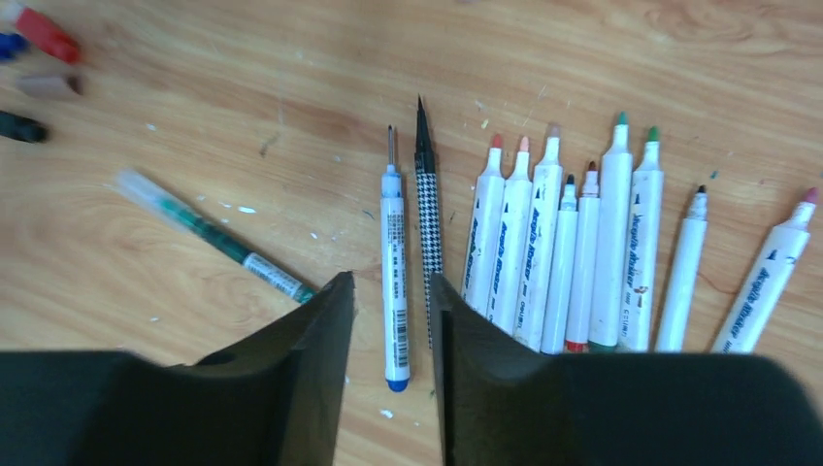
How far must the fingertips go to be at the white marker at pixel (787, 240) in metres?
0.173 metres.
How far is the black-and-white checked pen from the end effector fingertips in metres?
0.074 metres.
